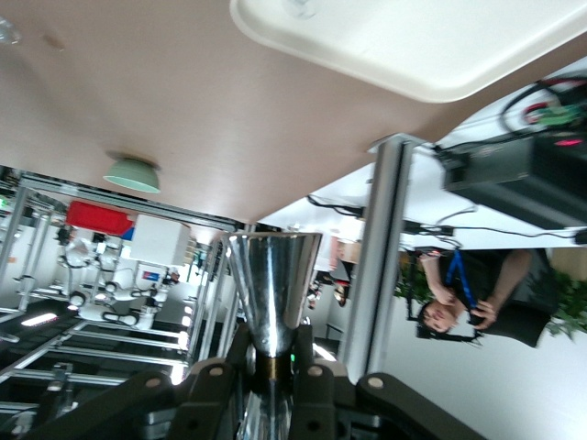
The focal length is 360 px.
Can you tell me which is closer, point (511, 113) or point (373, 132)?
point (511, 113)

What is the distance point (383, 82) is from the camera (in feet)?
1.115

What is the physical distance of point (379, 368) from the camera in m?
0.411

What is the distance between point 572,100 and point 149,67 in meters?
0.437

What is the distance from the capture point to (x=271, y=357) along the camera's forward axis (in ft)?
0.441

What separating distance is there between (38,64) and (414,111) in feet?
1.570

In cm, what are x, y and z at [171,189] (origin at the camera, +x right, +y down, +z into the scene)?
(-41.8, -11.6, 119.2)

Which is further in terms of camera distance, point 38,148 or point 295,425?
point 38,148

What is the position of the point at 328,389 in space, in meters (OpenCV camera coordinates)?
(0.010, 0.051, 0.108)

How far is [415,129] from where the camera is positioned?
1.441ft

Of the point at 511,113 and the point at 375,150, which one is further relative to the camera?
the point at 375,150

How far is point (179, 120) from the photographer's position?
55.9cm

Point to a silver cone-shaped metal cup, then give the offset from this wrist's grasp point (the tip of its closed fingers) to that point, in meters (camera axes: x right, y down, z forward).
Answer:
[273, 284], offset (0.002, -0.040, -0.033)

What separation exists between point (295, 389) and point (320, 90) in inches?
13.37

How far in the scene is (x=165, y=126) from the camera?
1.970 ft

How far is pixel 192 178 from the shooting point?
968 millimetres

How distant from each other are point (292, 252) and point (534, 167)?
0.379m

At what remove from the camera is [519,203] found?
47.8 cm
